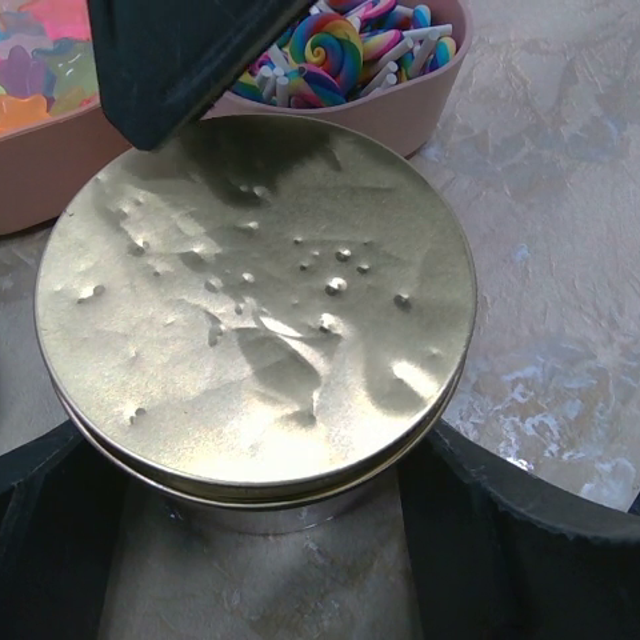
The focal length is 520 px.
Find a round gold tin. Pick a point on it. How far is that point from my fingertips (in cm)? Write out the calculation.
Where the fingertips would meet: pixel (266, 410), depth ≈ 14.8 cm
Round gold tin: pixel (262, 300), depth ≈ 9.1 cm
Ahead = object depth - fingertip depth = 9.1 - 14.8 = -5.7 cm
Right of the fingertips ≈ 0.2 cm
Down from the fingertips ≈ -2.9 cm
Distance = √(ahead² + right² + down²) = √((-5.7)² + 0.2² + (-2.9)²) = 6.4 cm
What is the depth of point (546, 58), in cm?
23.5
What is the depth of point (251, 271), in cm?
9.4
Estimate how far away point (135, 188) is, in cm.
10.2
